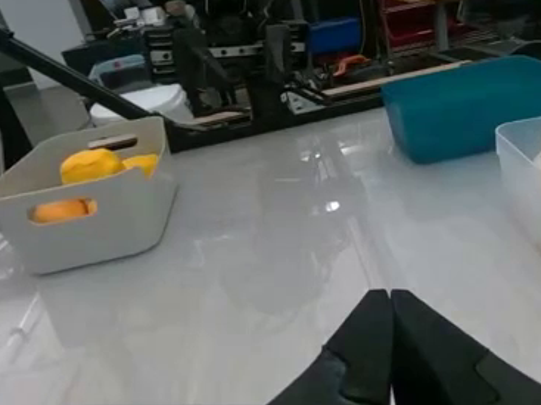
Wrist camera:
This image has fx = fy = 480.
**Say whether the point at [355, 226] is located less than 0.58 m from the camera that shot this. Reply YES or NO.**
YES

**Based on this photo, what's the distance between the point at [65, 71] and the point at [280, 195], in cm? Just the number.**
36.5

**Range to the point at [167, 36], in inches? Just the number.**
20.6

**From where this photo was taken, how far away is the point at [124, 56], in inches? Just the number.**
116.1

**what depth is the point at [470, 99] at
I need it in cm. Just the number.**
46.2

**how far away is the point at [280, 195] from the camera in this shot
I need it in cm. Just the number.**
52.6

